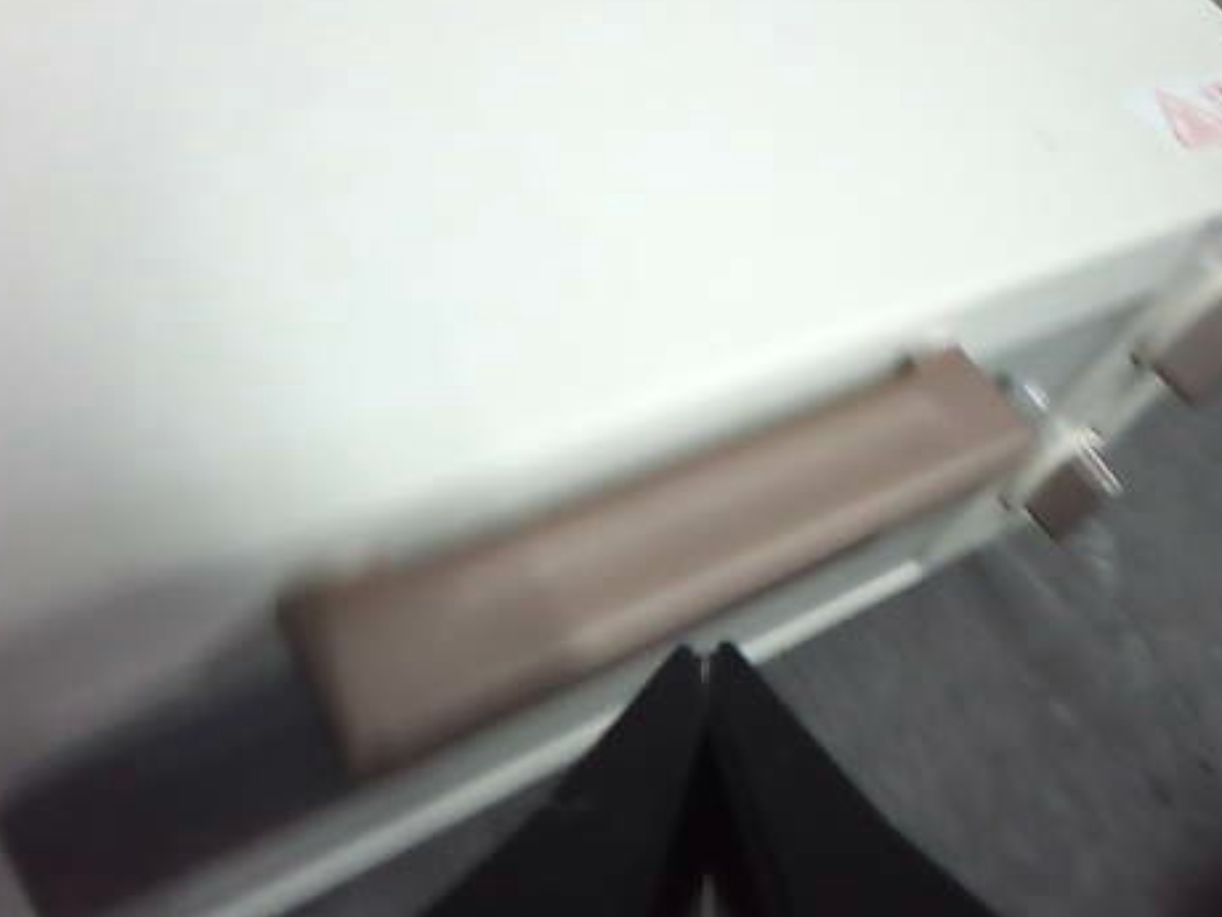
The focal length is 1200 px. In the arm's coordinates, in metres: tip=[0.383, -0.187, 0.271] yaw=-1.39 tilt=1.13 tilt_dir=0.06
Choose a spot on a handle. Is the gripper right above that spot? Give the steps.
Handle: pixel (633, 570)
Where the gripper would land: (647, 821)
Offset right in the image ≈ -0.002 m
Offset up in the image ≈ 0.043 m
Image right, in the arm's axes = (cos(yaw), sin(yaw)) = (cos(-1.39), sin(-1.39)) = (0.180, -0.984)
Image up, in the arm's axes = (-sin(yaw), cos(yaw)) = (0.984, 0.180)
Move = offset right × image right + offset up × image up = -0.002 × (0.180, -0.984) + 0.043 × (0.984, 0.180) = (0.042, 0.010) m
New position = tip + move = (0.383, -0.187) + (0.042, 0.010) = (0.425, -0.177) m
Length of the move = √(0.042² + 0.010²) = 0.043 m
Lined up (within 0.02 m)? 0.043 ≥ 0.02, so no
